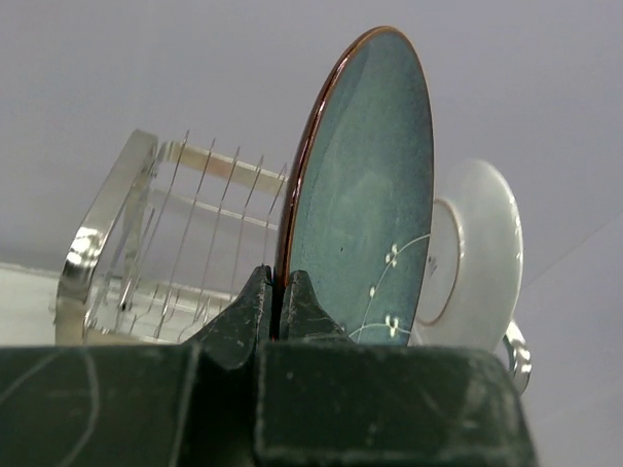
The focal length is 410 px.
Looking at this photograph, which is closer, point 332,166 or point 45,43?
point 332,166

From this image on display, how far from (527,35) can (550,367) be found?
0.61 metres

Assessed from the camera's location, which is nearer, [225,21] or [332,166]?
[332,166]

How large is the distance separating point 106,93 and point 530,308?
862 mm

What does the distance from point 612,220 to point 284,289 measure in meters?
0.84

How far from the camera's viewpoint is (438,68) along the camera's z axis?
1.691 ft

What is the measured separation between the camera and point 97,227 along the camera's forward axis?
0.28m

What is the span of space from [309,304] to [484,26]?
50.7 centimetres

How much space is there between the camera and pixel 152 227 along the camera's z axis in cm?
65.7

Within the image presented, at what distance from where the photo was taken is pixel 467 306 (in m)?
0.35

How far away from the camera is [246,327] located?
0.09 meters

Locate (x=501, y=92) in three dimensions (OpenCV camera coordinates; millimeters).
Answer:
(255, -190, 545)

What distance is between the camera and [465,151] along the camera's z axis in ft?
2.00

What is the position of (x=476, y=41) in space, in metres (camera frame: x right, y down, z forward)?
(0.202, -0.235, 0.495)

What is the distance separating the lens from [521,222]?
731 mm

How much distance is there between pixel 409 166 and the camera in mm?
259

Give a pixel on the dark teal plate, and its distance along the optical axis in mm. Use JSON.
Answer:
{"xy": [361, 179], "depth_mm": 217}
